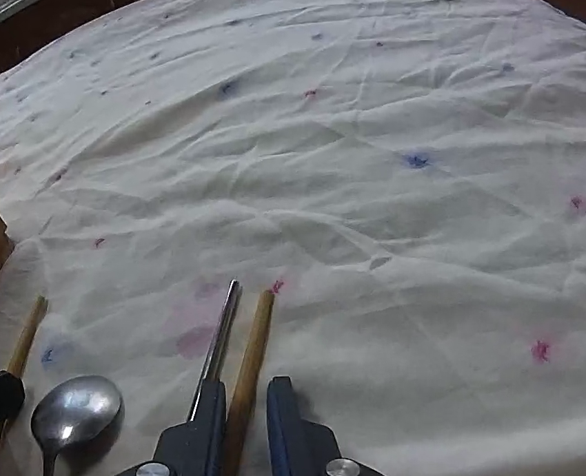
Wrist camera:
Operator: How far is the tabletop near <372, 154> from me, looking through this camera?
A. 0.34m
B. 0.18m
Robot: B
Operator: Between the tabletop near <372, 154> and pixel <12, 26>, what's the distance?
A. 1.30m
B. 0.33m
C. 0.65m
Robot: A
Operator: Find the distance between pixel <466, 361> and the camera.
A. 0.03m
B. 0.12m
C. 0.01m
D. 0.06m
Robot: B
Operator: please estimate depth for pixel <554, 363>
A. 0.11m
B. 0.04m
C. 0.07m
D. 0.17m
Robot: A
